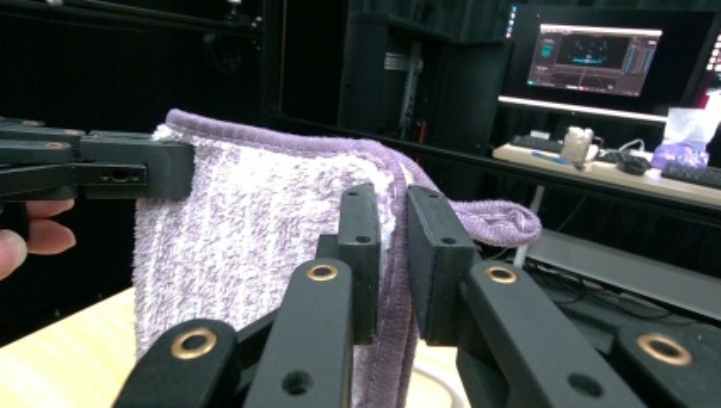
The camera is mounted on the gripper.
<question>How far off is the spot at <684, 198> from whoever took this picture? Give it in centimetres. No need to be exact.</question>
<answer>94 cm</answer>
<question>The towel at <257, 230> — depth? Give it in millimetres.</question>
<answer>133 mm</answer>
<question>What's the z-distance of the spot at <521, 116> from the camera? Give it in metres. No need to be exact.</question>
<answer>1.87 m</answer>
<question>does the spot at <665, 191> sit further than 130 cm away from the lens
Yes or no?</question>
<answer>no</answer>
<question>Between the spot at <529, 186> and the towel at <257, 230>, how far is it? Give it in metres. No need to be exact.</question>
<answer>1.97 m</answer>
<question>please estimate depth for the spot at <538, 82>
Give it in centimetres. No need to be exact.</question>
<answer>142 cm</answer>
